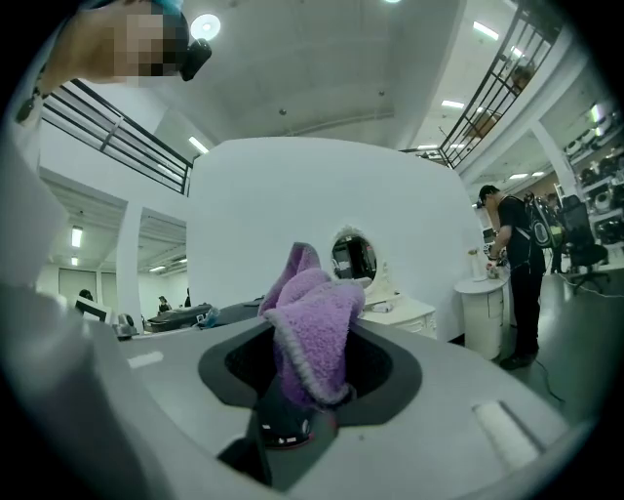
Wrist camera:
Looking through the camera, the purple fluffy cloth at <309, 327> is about 7.7 cm away.
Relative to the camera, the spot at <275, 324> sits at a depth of 8.1 cm.
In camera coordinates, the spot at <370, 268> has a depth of 145.0 cm.
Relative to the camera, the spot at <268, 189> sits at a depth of 171.2 cm.
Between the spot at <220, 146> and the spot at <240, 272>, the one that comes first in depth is the spot at <240, 272>.
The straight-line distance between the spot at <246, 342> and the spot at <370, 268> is 153.8 cm.
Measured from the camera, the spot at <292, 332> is 7.6 cm away.
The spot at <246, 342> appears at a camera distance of 6.3 cm.
